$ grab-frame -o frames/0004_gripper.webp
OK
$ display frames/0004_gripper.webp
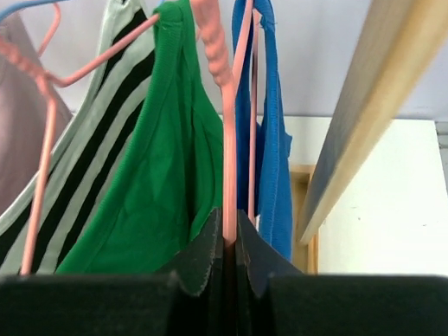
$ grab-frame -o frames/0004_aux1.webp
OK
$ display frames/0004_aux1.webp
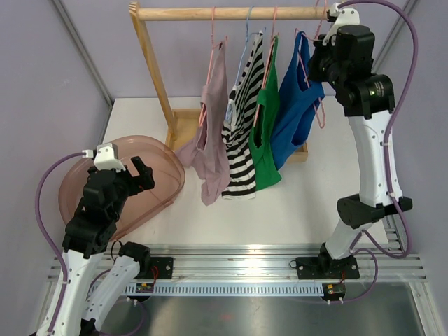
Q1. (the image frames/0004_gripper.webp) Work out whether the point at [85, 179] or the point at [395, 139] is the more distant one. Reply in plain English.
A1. The point at [395, 139] lies farther out.

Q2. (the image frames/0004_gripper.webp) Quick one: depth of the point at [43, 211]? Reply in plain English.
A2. 27.9 cm or so.

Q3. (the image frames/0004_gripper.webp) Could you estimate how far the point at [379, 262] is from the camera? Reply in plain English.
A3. About 56.3 cm.

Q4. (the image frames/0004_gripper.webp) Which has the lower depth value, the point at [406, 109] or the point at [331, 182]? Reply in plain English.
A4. Should be the point at [331, 182].

